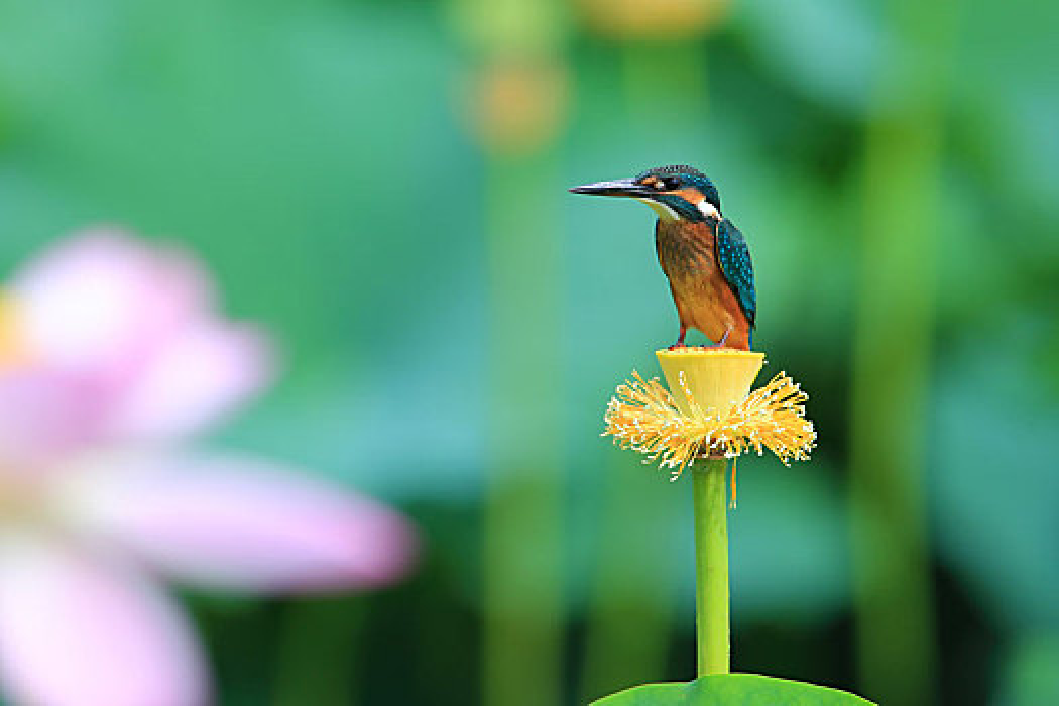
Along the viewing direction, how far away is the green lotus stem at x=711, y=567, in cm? around 91.6 cm
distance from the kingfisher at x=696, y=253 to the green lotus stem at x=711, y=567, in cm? around 19.6 cm
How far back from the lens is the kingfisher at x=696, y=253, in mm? around 1046 mm
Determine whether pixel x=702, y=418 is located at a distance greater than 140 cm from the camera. no
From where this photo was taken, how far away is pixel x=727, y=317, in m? around 1.038 m
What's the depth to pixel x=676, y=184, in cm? around 104.4 cm
